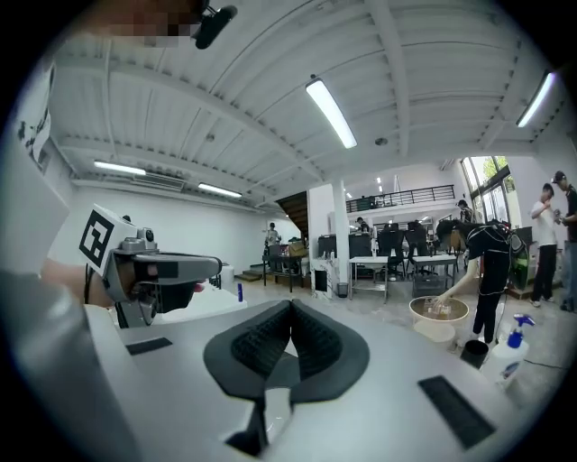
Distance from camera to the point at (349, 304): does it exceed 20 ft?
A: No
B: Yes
A
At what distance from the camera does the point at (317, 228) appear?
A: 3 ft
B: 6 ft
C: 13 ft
C
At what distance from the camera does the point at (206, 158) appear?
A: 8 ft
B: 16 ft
A
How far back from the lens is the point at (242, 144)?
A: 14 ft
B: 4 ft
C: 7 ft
C
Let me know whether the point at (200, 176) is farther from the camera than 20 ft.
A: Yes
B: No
B
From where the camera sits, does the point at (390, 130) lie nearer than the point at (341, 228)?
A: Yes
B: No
A
